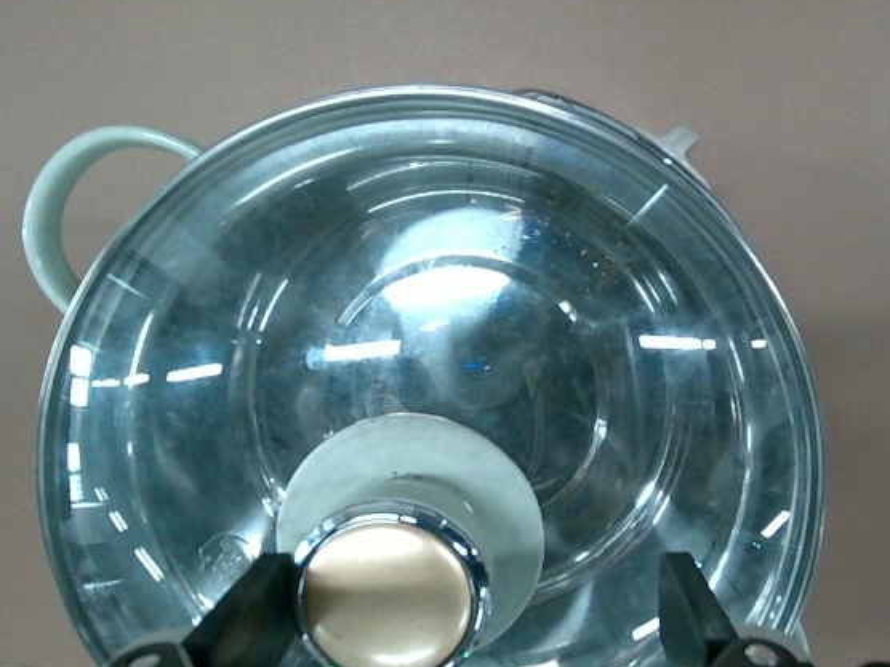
Q: Hey, how wide's the tan knob @ column 388, row 597? Use millimeters. A rough figure will do.
A: 38
